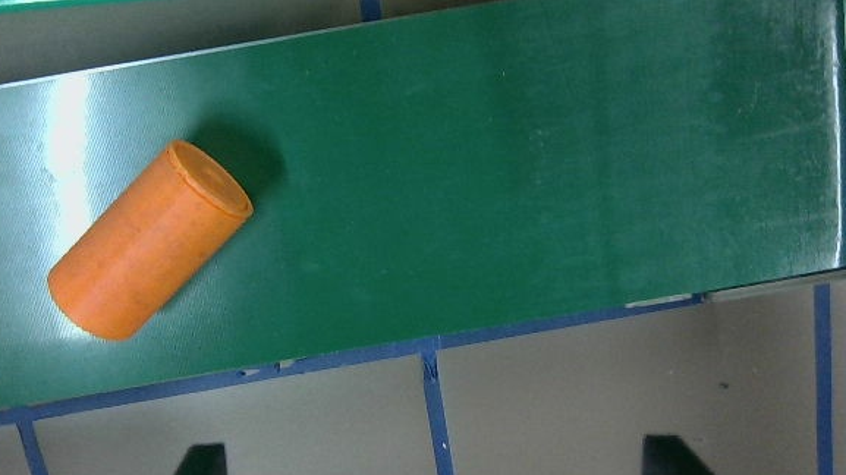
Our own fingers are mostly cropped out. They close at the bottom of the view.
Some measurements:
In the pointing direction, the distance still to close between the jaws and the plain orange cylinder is 124 millimetres.
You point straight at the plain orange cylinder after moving 91 millimetres left and 46 millimetres up.
